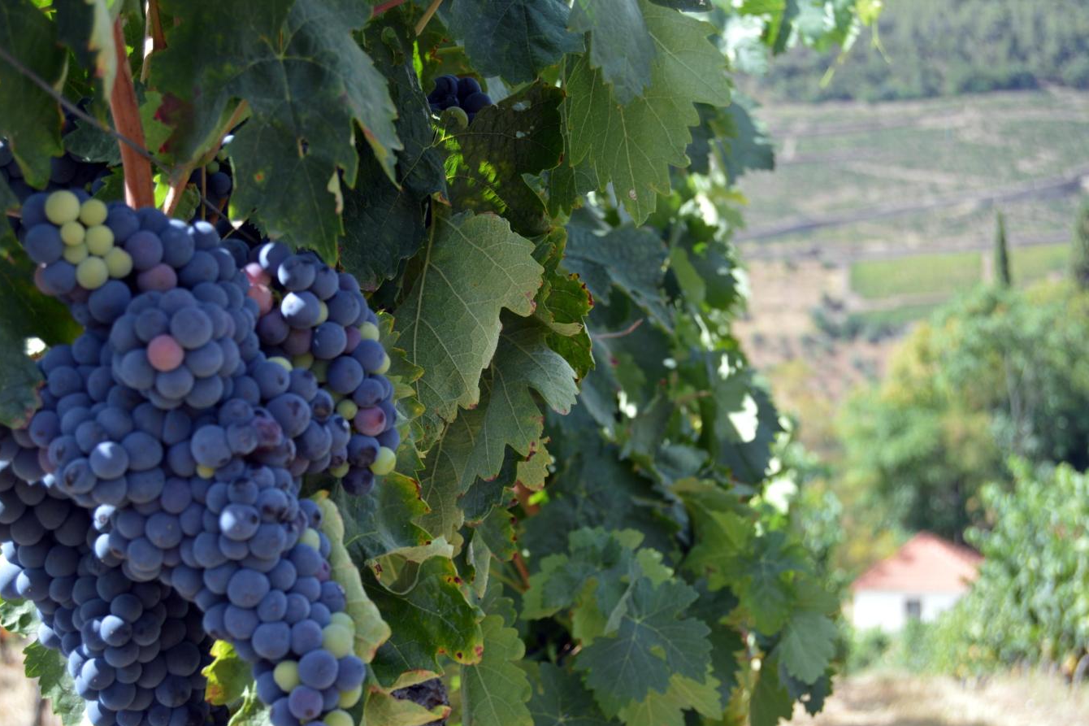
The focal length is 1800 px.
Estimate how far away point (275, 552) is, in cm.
71.4
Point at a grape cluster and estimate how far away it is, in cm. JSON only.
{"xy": [191, 477], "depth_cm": 72.1}
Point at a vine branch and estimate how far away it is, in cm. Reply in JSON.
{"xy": [128, 128], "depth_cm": 76.3}
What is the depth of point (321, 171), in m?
0.75
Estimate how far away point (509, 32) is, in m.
0.83
